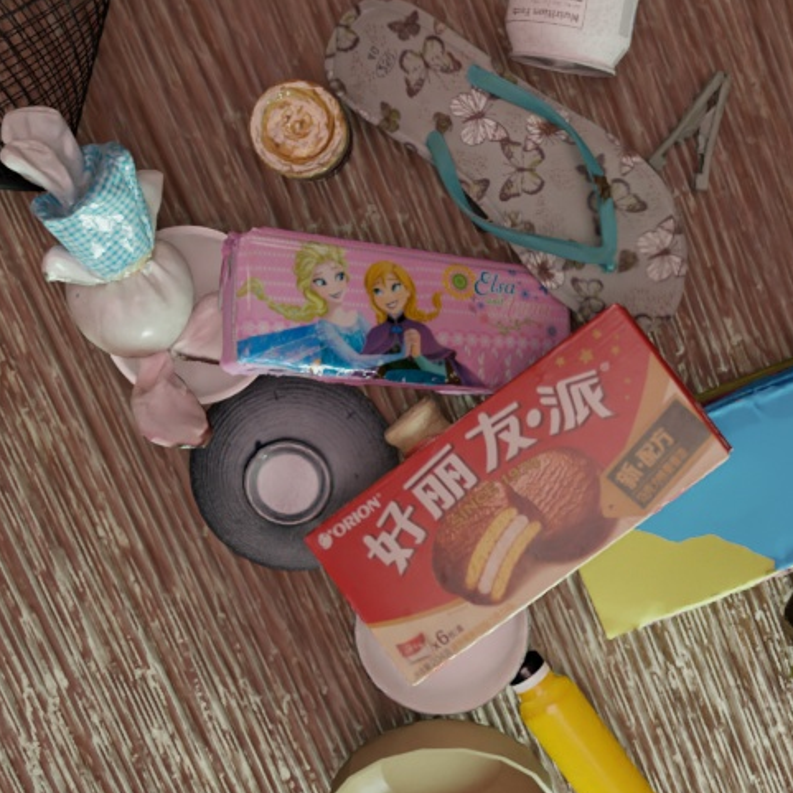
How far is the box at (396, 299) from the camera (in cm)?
92.0
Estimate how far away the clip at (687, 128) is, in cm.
96.4
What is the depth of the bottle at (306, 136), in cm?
90.9
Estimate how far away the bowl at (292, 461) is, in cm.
96.9
